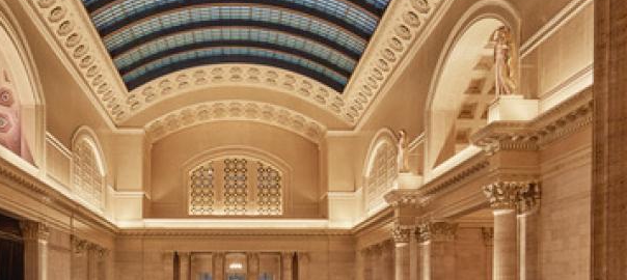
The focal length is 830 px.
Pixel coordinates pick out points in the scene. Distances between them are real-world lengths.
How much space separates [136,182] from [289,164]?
9.53 m

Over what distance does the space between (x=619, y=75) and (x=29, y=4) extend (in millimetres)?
22917

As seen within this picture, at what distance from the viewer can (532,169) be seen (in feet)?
65.3

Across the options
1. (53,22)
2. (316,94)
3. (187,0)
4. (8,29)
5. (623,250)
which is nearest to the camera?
(623,250)

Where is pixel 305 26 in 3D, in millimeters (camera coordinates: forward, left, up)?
(39296, 399, 5338)

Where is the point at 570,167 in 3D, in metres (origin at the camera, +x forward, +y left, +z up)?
(18.06, -5.36, -0.59)

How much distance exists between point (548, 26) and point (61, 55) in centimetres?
1924

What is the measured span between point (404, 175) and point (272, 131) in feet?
66.7

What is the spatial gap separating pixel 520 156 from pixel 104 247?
2761 centimetres

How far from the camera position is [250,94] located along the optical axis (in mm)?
46970

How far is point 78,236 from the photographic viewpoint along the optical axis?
114 feet

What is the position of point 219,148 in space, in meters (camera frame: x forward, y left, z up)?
(49.69, 5.68, -0.53)

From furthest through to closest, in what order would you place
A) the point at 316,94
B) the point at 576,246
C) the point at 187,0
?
the point at 316,94, the point at 187,0, the point at 576,246

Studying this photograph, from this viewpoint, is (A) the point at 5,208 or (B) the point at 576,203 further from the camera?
(A) the point at 5,208

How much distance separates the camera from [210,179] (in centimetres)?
5006

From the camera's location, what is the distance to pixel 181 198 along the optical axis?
4924cm

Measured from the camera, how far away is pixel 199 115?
4870cm

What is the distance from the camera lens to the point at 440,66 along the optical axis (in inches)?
1062

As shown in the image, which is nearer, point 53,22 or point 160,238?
point 53,22

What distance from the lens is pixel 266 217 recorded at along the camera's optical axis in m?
49.9

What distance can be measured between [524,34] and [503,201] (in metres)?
4.01

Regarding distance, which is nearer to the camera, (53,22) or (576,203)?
(576,203)

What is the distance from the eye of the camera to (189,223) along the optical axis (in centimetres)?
4786
